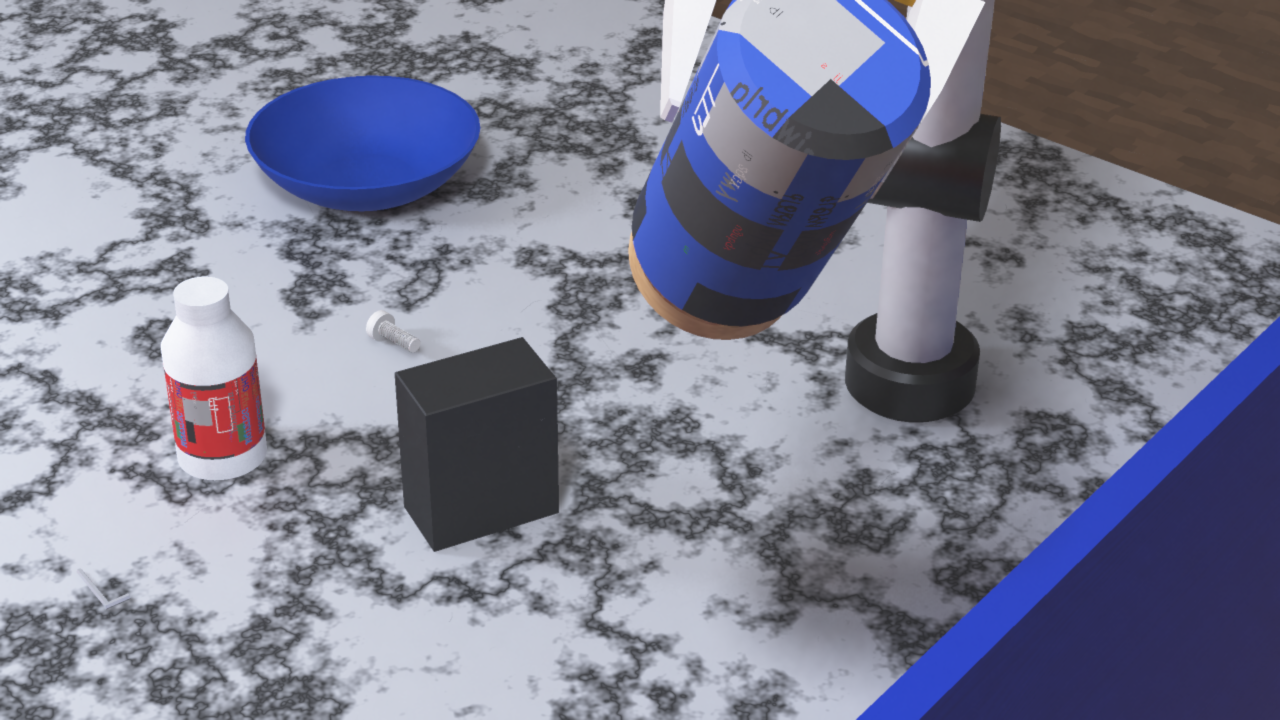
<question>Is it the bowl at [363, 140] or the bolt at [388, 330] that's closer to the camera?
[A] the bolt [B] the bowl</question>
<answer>A</answer>
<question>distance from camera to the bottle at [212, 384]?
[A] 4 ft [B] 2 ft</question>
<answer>A</answer>
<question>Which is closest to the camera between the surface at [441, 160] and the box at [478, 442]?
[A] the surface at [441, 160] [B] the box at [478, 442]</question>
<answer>B</answer>
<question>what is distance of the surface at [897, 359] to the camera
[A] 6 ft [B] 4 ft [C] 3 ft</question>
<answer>B</answer>
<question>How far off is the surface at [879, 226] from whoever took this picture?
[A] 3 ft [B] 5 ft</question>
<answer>B</answer>
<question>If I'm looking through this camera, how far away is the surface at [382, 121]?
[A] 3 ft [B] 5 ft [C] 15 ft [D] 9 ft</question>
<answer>B</answer>
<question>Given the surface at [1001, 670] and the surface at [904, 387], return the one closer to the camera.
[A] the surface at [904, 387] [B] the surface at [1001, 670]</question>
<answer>B</answer>
